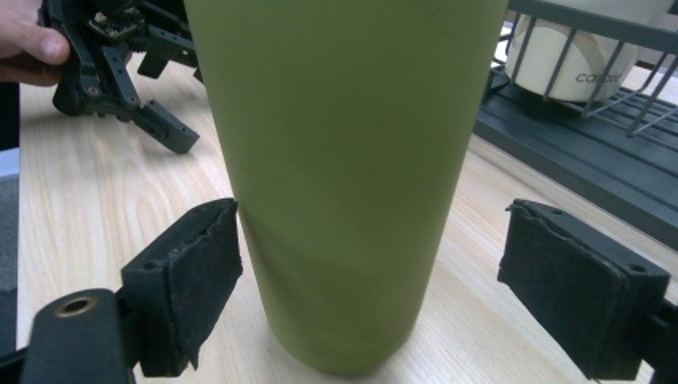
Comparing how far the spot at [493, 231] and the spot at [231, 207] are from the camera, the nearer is the spot at [231, 207].
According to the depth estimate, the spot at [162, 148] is 0.270 metres from the camera.
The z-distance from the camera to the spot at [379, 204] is 0.073 metres.
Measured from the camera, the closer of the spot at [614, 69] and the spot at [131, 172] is the spot at [614, 69].
